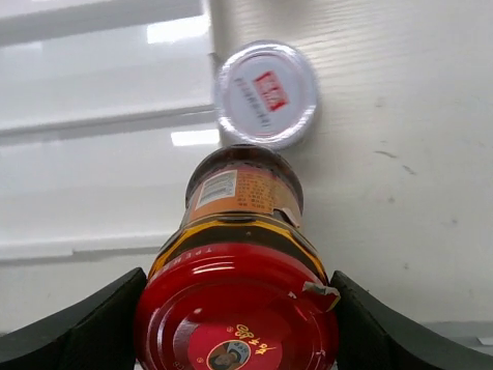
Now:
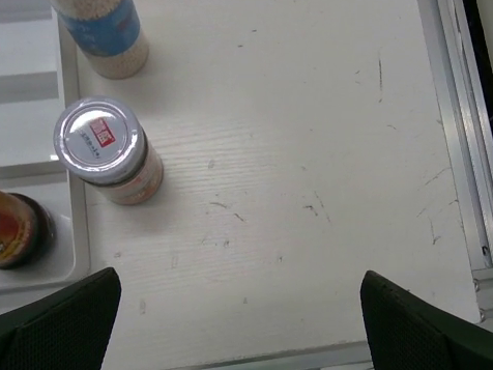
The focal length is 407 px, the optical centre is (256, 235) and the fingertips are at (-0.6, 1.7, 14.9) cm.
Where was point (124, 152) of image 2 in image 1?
[301, 118]
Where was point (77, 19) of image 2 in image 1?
out of view
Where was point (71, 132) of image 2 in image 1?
[232, 92]
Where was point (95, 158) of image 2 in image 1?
[262, 125]
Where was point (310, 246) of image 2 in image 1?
out of view
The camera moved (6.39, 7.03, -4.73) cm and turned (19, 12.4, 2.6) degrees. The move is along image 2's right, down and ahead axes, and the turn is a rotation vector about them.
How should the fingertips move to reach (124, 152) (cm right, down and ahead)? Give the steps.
Same point in image 1: (301, 118)
Lens distortion: small
Without the rotation = (301, 118) rotated by (-19, -12.4, -2.6) degrees = (210, 257)
Parallax in y = 257 - 152 = 105 px
Pixels from centre = 257 - 235 = 22 px
Depth = (focal length * move down - pixels from centre * move ahead) / parallax = (407 * 7.03 - 22 * (-4.73)) / 105 = (2861.21 - (-104.06)) / 105 = 2965.27 / 105 = 28.2 cm
Right of the camera = (x - centre x) * depth / focal length = (124 - 256) * 28.2 / 407 = -9.1 cm
Down from the camera = (y - centre y) * depth / focal length = (152 - 235) * 28.2 / 407 = -5.8 cm
From the fingertips = (right, down, depth) - fingertips = (-9.1, -5.8, 28.2) - (-0.6, 1.7, 14.9) = (-8.5, -7.5, 13.3) cm
Between the fingers? no
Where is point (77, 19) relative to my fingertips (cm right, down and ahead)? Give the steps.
Same point in image 1: out of view, so can't triangulate
Depth: about 29.9 cm
Right of the camera: about -13.3 cm
Down from the camera: about -16.1 cm
From the fingertips = (right, down, depth) - fingertips = (-13.3, -16.1, 29.9) - (-0.6, 1.7, 14.9) = (-12.7, -17.8, 15.0) cm
Between the fingers? no
